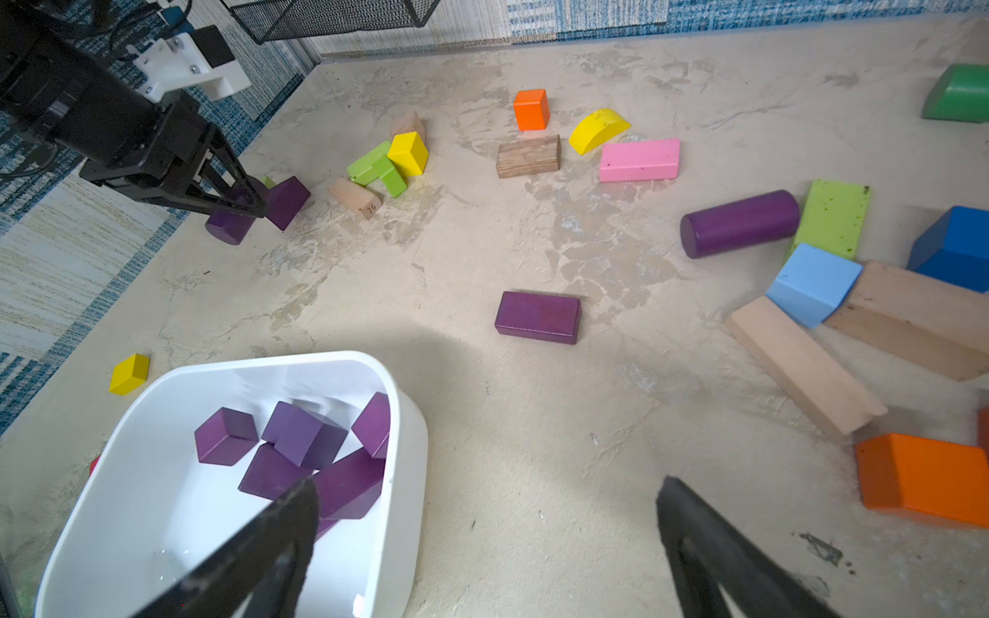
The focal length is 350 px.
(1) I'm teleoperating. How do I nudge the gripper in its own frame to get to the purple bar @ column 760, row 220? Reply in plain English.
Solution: The move is 6.8 inches to the right, 1.4 inches up and 6.3 inches forward.
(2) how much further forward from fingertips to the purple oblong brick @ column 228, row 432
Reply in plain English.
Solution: Around 5.5 inches forward.
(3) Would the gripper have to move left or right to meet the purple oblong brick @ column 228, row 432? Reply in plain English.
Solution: It's left for the purple oblong brick @ column 228, row 432.
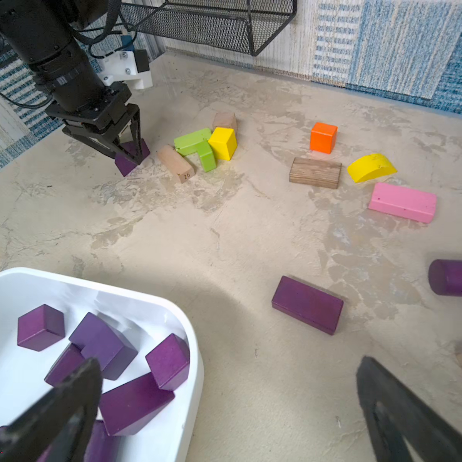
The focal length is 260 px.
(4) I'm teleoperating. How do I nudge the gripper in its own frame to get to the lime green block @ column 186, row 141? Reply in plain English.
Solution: The move is 2.8 inches to the left, 0.8 inches up and 13.9 inches forward.
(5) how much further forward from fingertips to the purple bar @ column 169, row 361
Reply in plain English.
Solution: Around 3.4 inches forward.
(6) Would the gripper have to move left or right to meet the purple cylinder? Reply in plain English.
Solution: It's right for the purple cylinder.
